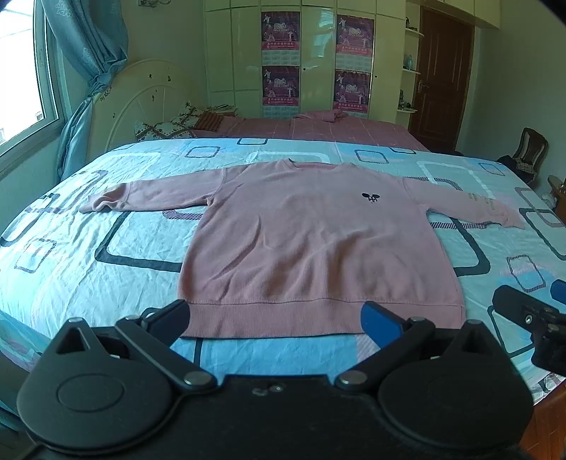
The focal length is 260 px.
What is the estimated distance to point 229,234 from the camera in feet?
1.591

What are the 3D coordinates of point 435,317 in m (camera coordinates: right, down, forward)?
(0.239, 0.115, 0.331)

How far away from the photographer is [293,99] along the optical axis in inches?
97.67

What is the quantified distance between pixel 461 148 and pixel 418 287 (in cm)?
376.5

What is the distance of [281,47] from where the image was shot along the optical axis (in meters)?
2.120

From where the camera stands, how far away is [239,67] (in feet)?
7.510

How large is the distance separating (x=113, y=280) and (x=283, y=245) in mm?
308

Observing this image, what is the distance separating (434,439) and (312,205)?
0.549 m

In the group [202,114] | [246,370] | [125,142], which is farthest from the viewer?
[202,114]

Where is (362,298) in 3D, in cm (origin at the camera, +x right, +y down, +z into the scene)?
(12.5, 8.5, 36.5)

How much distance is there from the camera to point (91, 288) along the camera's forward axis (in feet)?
1.198

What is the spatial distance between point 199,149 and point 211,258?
55.9 centimetres

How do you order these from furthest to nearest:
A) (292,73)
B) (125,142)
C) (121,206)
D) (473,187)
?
(292,73)
(125,142)
(473,187)
(121,206)

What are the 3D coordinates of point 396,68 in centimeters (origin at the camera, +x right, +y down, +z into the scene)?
(125.7, -180.1, 212.0)

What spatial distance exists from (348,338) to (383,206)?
35.5cm

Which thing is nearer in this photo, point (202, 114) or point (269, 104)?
point (202, 114)

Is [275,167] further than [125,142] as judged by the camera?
No

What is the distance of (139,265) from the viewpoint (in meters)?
0.418

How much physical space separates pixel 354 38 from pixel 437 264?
103.59 inches

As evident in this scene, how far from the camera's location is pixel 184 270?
0.402 metres

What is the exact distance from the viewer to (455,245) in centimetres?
46.3

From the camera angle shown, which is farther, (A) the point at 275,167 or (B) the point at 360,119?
(B) the point at 360,119

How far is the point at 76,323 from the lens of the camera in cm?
7.5
